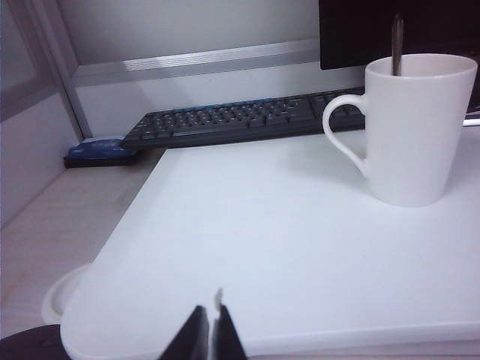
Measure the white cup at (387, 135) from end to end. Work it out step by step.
Actual size ≈ 13.5 cm
Opposite edges: (373, 193), (409, 55)
Apparent size = √((409 - 373)² + (193 - 55)²) = 143 px
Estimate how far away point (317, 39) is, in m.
0.563
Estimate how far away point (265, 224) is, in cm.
32.6
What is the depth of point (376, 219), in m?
0.313
